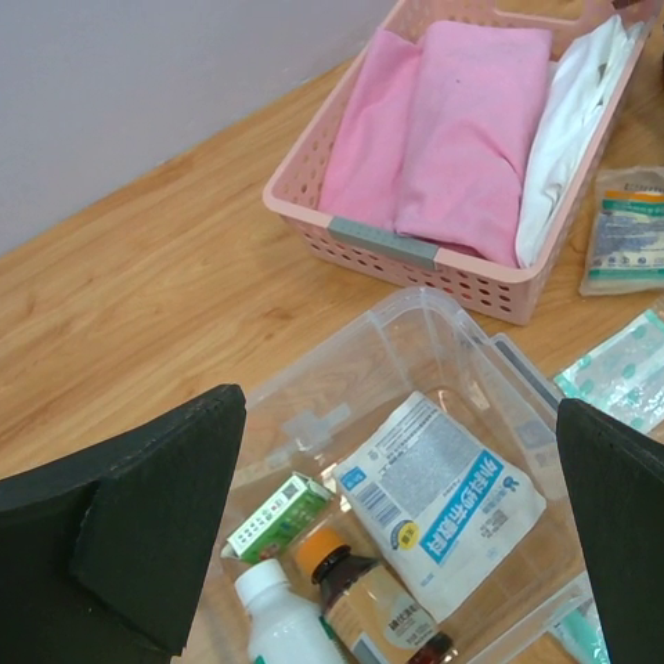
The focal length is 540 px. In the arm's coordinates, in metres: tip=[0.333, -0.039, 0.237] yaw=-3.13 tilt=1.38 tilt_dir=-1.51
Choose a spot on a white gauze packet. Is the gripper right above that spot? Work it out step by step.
White gauze packet: pixel (444, 508)
Where the gripper would land: (468, 528)
Gap right in the image: about -0.014 m
Gap up in the image: about 0.011 m
Image right, in the arm's axes = (cos(yaw), sin(yaw)) = (cos(-3.13), sin(-3.13)) = (-1.000, -0.012)
Image up, in the arm's axes = (-sin(yaw), cos(yaw)) = (0.012, -1.000)
Move = gap right * image right + gap up * image up = -0.014 * (-1.000, -0.012) + 0.011 * (0.012, -1.000) = (0.014, -0.011) m
New position = tip + move = (0.333, -0.039) + (0.014, -0.011) = (0.347, -0.050) m
Length of the move = sqrt(0.014^2 + (-0.011)^2) = 0.018 m
Lined up (within 0.02 m)? 0.018 < 0.02, so yes
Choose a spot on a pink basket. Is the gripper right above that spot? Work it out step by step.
Pink basket: pixel (436, 263)
Where the gripper would land: (468, 528)
Gap right in the image: about -0.009 m
Gap up in the image: about 0.149 m
Image right, in the arm's axes = (cos(yaw), sin(yaw)) = (cos(-3.13), sin(-3.13)) = (-1.000, -0.012)
Image up, in the arm's axes = (-sin(yaw), cos(yaw)) = (0.012, -1.000)
Move = gap right * image right + gap up * image up = -0.009 * (-1.000, -0.012) + 0.149 * (0.012, -1.000) = (0.011, -0.149) m
New position = tip + move = (0.333, -0.039) + (0.011, -0.149) = (0.344, -0.188) m
Length of the move = sqrt(0.011^2 + (-0.149)^2) = 0.149 m
Lined up (within 0.02 m)? 0.149 >= 0.02, so no
